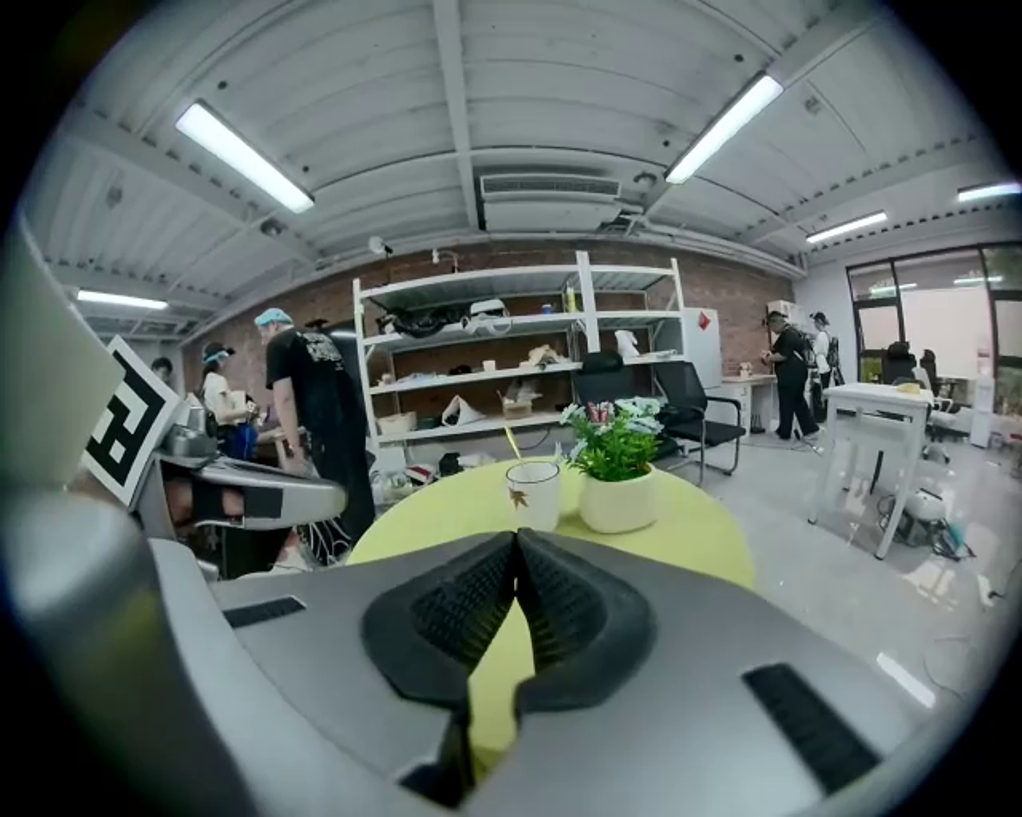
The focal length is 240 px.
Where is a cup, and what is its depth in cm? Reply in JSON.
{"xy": [530, 493], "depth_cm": 34.2}
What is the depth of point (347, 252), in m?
2.37
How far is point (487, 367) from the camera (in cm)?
213.5
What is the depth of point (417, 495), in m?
0.52
